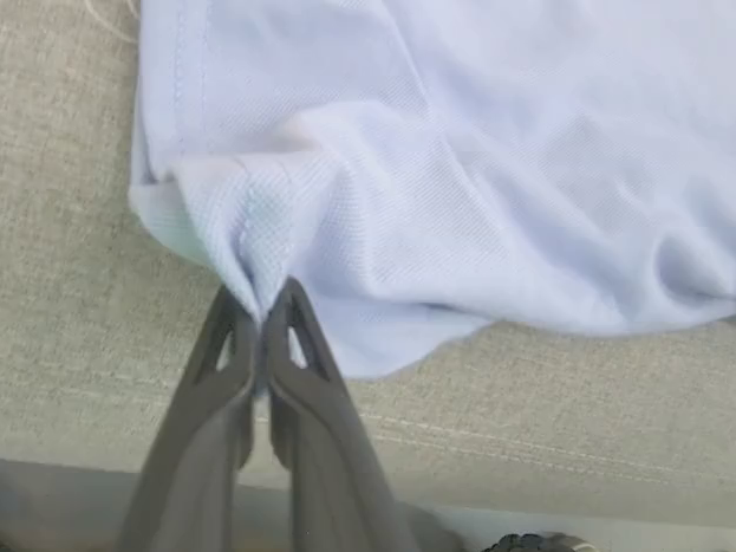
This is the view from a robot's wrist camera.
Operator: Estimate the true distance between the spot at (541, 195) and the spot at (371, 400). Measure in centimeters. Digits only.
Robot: 8.6
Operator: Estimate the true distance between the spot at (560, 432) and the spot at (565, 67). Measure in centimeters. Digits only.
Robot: 14.0
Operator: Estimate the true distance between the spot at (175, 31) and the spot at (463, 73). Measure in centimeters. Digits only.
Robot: 9.1
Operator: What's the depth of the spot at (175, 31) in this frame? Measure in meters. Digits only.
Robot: 0.140
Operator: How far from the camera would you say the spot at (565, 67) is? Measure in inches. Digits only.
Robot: 8.5
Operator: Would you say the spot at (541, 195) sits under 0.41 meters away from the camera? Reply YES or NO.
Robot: YES
